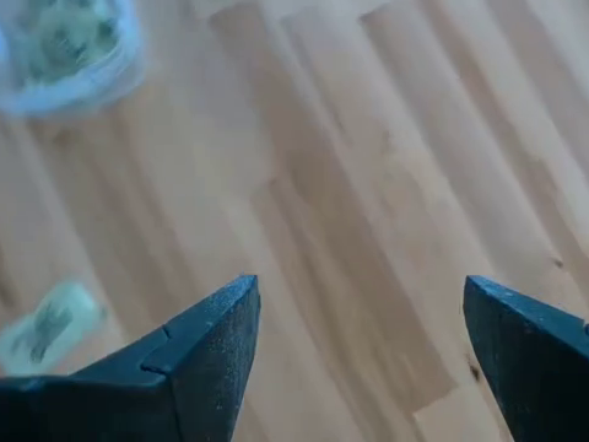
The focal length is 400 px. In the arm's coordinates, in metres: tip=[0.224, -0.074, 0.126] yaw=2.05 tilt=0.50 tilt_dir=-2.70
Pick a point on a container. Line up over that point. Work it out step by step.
Container: at (43, 55)
Spot straight below the gripper: (341, 283)
Offset right in the picture ≈ -0.184 m
Offset up in the picture ≈ 0.135 m
Picture right, in the arm's axes = (cos(yaw), sin(yaw)) = (cos(2.05), sin(2.05)) = (-0.461, 0.887)
Picture up, in the arm's axes = (-sin(yaw), cos(yaw)) = (-0.887, -0.461)
Move = offset right × picture right + offset up × picture up = -0.184 × (-0.461, 0.887) + 0.135 × (-0.887, -0.461) = (-0.035, -0.225) m
Target = tip + move = (0.224, -0.074) + (-0.035, -0.225) = (0.189, -0.299) m
Length of the move = √((-0.035)² + (-0.225)²) = 0.228 m
Already lined up (within 0.02 m)? 0.228 ≥ 0.02, so no
